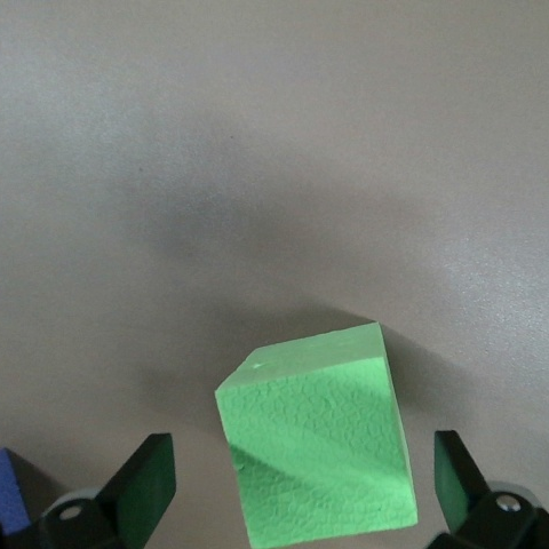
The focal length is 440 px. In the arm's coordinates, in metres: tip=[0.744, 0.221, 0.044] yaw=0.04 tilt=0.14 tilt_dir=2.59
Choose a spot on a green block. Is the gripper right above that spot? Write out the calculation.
Green block: pixel (310, 414)
Where the gripper would land: (305, 437)
Error right in the image: about 0.005 m
Error up in the image: about 0.013 m
Image right, in the arm's axes = (cos(yaw), sin(yaw)) = (cos(0.04), sin(0.04)) = (0.999, 0.040)
Image up, in the arm's axes = (-sin(yaw), cos(yaw)) = (-0.040, 0.999)
Move = error right * image right + error up * image up = 0.005 * (0.999, 0.040) + 0.013 * (-0.040, 0.999) = (0.004, 0.013) m
Goal = tip + move = (0.744, 0.221) + (0.004, 0.013) = (0.748, 0.234) m
Distance to move = sqrt(0.004^2 + 0.013^2) = 0.014 m
Lined up (within 0.02 m)? 0.014 < 0.02, so yes
